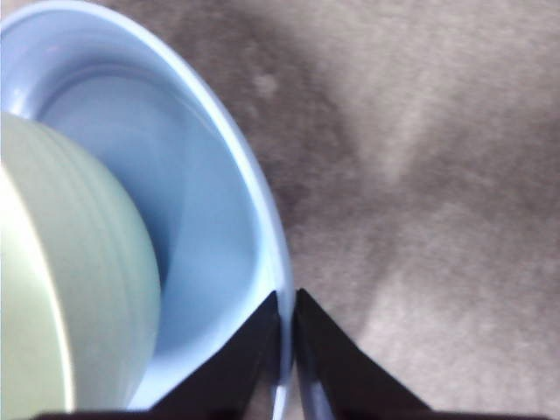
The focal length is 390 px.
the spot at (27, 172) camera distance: 98 mm
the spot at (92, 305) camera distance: 100 mm
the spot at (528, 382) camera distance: 116 mm
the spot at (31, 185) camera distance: 97 mm
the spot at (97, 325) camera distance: 101 mm
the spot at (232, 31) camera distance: 135 mm
